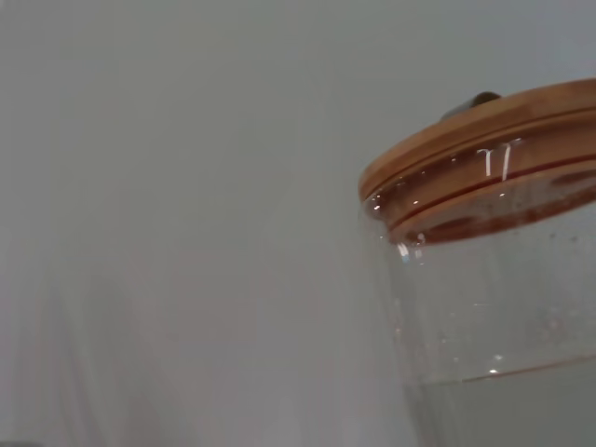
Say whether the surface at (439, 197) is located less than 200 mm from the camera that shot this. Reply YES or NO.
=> NO
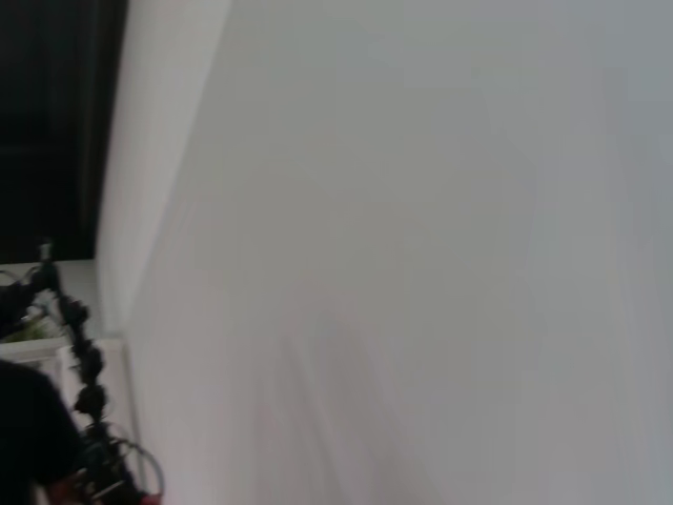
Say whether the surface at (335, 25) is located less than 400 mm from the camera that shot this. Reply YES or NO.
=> NO
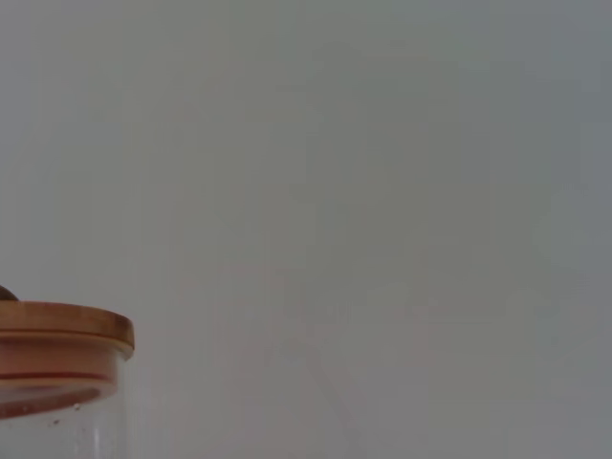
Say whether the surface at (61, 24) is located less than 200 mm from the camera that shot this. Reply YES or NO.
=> NO
